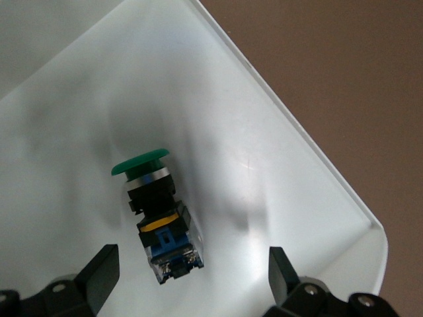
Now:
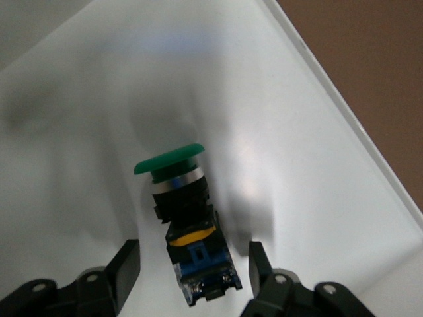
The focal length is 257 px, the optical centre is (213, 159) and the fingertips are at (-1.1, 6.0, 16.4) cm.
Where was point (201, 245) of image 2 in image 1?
[167, 230]
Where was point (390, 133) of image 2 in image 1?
[332, 135]
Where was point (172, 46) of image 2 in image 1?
[142, 71]
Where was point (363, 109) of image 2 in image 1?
[305, 116]
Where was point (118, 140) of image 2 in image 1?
[100, 148]
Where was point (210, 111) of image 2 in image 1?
[176, 121]
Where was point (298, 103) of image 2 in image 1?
[250, 112]
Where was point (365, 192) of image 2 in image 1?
[314, 185]
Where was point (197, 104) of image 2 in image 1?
[166, 116]
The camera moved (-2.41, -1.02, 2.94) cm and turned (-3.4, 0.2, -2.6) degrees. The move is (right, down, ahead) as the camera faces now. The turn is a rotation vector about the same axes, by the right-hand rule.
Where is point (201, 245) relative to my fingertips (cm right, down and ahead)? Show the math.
In image 1: (167, 230)
Lens distortion: small
Without the rotation = (167, 230) rotated by (3.4, -0.2, 2.6) degrees = (164, 212)
Parallax in x = 164 - 201 = -37 px
Pixels from centre = 164 - 213 = -49 px
Depth = (focal length * move right - pixels from centre * move ahead) / parallax = (257 * (-2.41) - (-49) * 2.94) / (-37) = (-619.37 - (-144.06)) / (-37) = -475.31 / (-37) = 12.8 cm
Right of the camera = (x - centre x) * depth / focal length = (201 - 213) * 12.8 / 257 = -0.6 cm
Down from the camera = (y - centre y) * depth / focal length = (245 - 159) * 12.8 / 257 = 4.3 cm
From the fingertips = (right, down, depth) - fingertips = (-0.6, 4.3, 12.8) - (-1.1, 6.0, 16.4) = (0.5, -1.7, -3.6) cm
Would the fingertips close on that exact spot? no
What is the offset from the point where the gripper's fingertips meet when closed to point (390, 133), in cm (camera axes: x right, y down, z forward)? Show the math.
In image 1: (332, 135)
Lens distortion: small
Without the rotation = (332, 135) rotated by (3.4, -0.2, 2.6) degrees = (333, 125)
Parallax in x = 333 - 390 = -57 px
Pixels from centre = 333 - 213 = 120 px
Depth = (focal length * move right - pixels from centre * move ahead) / parallax = (257 * (-2.41) - 120 * 2.94) / (-57) = (-619.37 - 352.8) / (-57) = -972.17 / (-57) = 17.1 cm
Right of the camera ~ 12.0 cm
Down from the camera ~ -1.8 cm
From the fingertips = (right, down, depth) - fingertips = (12.0, -1.8, 17.1) - (-1.1, 6.0, 16.4) = (13.1, -7.8, 0.7) cm
Would the fingertips close on that exact spot? no
